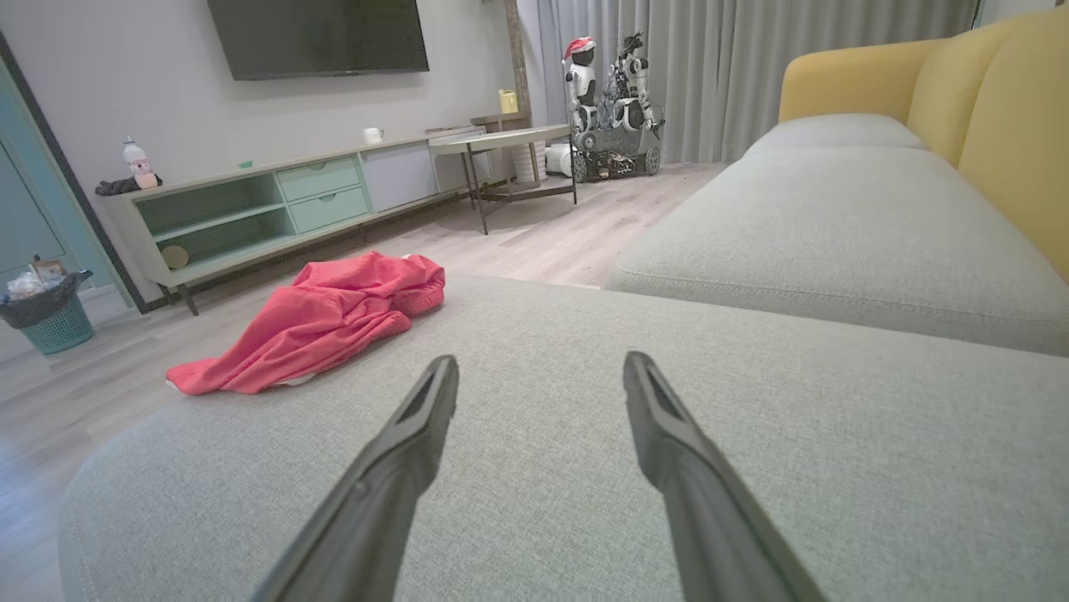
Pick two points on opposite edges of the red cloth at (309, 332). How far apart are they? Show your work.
Physical span ≈ 8.3 cm
Endpoints: (286, 286), (328, 369)
Apparent span = √((328 - 286)² + (369 - 286)²) = 93 px
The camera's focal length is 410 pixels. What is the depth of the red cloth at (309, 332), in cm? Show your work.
Depth = focal length · physical span / apparent span = 410 · 8.3 / 93 = 36.6 cm
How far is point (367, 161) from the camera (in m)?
2.18
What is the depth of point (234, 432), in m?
0.33
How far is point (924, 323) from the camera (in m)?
0.43
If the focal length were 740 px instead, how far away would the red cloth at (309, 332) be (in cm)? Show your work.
Depth = focal length · physical span / apparent span = 740 · 8.3 / 93 = 66.0 cm
